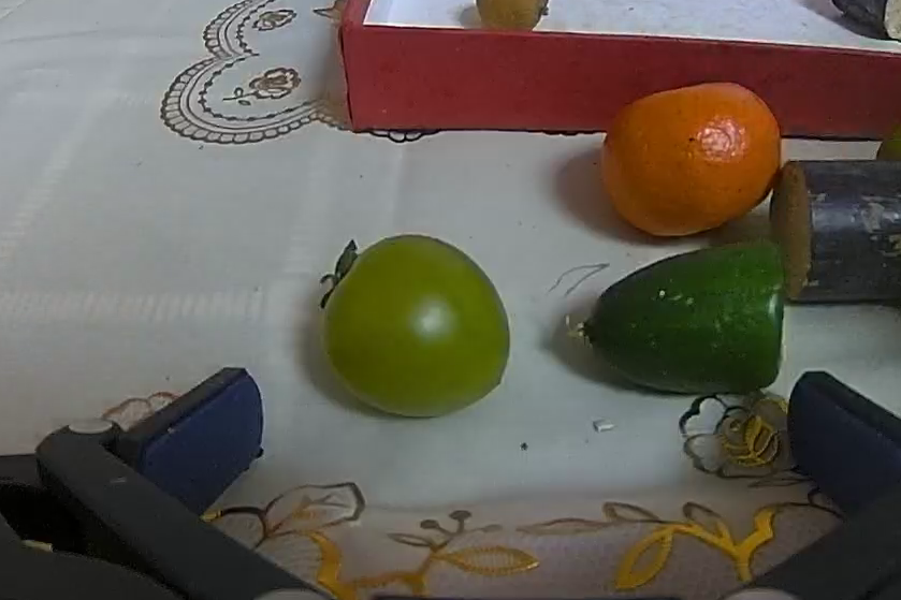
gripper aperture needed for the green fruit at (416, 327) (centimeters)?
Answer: Just about 3.5 centimeters.
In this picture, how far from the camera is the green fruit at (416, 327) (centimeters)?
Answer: Roughly 14.1 centimeters from the viewpoint.
